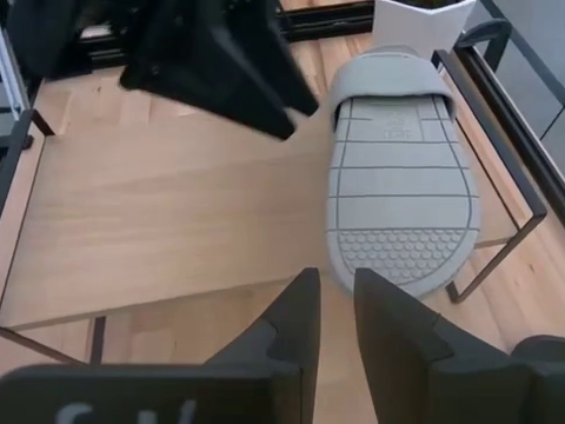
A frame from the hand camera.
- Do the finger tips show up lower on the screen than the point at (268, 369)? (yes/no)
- No.
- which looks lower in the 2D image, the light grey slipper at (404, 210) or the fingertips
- The fingertips are lower in the 2D image.
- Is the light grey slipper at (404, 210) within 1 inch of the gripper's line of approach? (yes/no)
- No
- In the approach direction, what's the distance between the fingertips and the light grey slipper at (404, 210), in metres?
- 0.136 metres more.
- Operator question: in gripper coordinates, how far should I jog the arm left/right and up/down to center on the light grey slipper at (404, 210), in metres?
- The gripper should go 0.052 metres to the right and 0.029 metres down.
